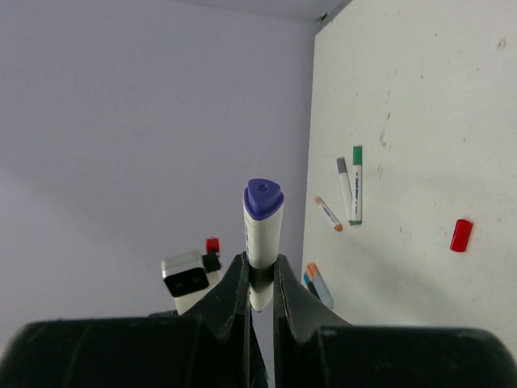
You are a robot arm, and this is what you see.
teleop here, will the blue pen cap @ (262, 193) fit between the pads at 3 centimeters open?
Yep.
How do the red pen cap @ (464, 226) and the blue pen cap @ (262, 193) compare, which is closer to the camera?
The blue pen cap.
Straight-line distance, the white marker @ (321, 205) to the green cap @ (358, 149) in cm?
17.2 centimeters.
